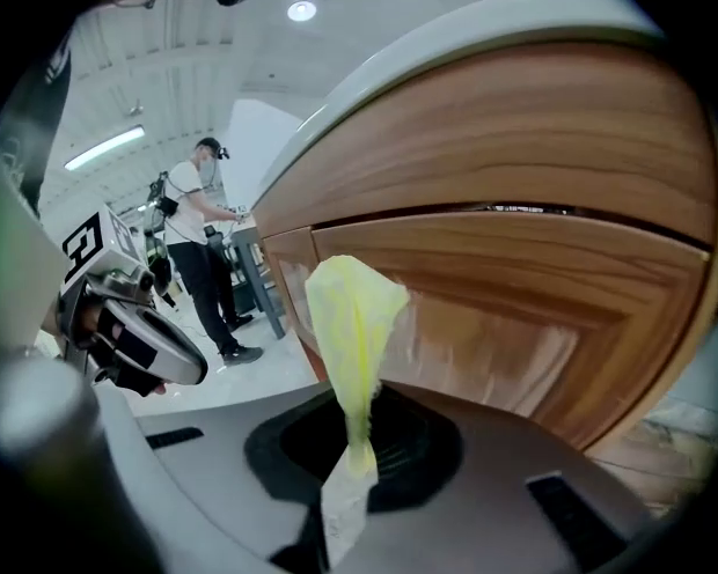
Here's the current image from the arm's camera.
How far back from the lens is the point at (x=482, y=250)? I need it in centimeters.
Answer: 7.2 cm
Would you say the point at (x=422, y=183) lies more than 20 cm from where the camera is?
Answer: no
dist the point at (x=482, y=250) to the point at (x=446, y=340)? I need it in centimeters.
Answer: 7.3 cm
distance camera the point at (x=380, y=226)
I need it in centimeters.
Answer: 11.3 cm
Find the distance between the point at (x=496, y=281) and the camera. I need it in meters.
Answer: 0.072 m
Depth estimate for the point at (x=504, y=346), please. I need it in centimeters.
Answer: 8.4 cm
